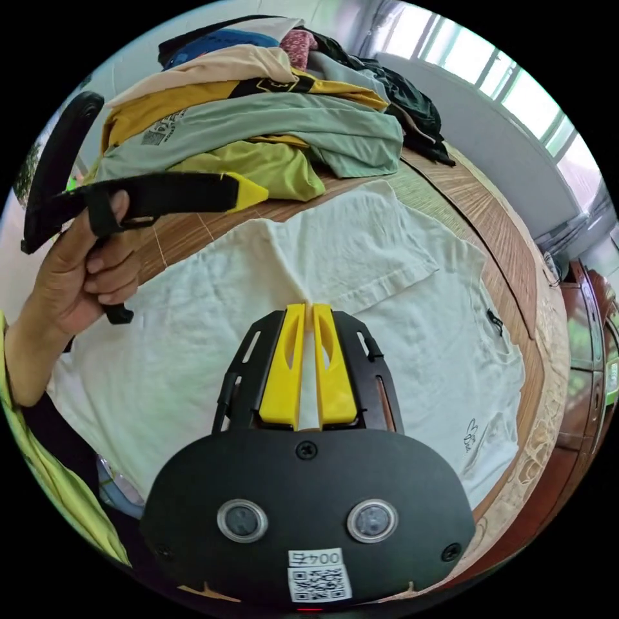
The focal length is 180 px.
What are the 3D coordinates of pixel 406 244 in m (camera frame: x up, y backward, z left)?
(0.102, -0.231, -0.145)

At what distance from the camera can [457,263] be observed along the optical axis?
236 mm

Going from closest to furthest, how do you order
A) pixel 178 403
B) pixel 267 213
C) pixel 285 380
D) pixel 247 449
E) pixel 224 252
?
pixel 247 449
pixel 285 380
pixel 178 403
pixel 224 252
pixel 267 213

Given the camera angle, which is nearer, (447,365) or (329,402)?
(329,402)

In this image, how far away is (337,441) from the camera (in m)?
0.047

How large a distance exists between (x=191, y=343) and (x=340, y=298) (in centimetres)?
16.4

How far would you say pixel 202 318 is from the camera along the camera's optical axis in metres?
0.166

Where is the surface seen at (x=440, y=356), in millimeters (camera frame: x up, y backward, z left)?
(-56, -193, -171)

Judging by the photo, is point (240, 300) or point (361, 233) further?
point (361, 233)

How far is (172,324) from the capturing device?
158 millimetres

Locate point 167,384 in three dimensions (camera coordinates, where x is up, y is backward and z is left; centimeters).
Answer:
(-7.2, -14.1, 14.3)

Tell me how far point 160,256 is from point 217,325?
0.454 feet

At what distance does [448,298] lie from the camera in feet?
0.720

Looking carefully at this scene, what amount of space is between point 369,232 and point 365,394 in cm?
21.8

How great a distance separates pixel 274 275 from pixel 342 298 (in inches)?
3.05

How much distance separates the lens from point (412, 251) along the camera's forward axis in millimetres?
229

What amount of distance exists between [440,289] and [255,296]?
251 millimetres

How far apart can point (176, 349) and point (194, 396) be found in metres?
0.051

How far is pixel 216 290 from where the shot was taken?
0.576 feet

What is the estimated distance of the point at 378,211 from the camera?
0.225 meters

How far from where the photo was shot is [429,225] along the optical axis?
24.7 cm

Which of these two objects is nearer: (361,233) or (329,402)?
(329,402)

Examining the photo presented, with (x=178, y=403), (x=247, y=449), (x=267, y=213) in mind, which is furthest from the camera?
(x=267, y=213)
